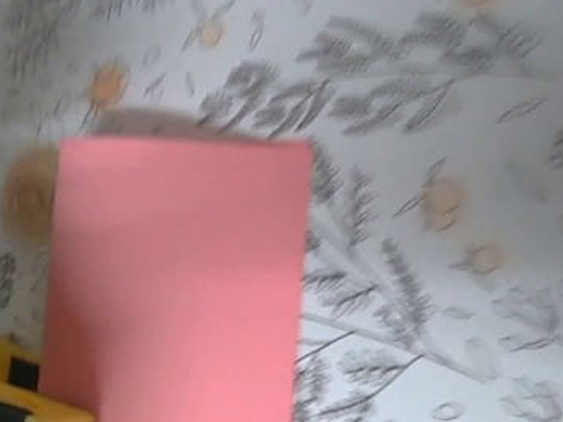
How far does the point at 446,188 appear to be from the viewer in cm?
17.2

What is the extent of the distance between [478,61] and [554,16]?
0.070 feet

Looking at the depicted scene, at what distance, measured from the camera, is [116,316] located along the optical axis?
0.682 feet

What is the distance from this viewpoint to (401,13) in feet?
0.604

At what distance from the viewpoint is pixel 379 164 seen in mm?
182

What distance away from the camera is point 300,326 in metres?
0.188

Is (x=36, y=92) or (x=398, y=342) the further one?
(x=36, y=92)

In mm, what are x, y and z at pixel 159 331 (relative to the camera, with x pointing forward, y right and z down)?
(203, -40, 39)

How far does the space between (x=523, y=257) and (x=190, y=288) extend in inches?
3.99

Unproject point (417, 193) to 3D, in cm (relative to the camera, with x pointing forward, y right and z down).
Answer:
(17.6, 3.8, -0.5)

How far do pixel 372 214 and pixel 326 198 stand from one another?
0.016m

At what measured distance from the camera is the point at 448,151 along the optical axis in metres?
0.173

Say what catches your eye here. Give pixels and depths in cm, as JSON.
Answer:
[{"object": "paper", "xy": [178, 323], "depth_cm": 20.2}]

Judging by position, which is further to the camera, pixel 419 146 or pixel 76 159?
pixel 76 159

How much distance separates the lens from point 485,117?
17.0 cm

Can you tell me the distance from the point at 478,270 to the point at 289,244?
57 millimetres

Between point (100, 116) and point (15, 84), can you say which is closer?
point (100, 116)

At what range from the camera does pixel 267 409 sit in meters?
0.189
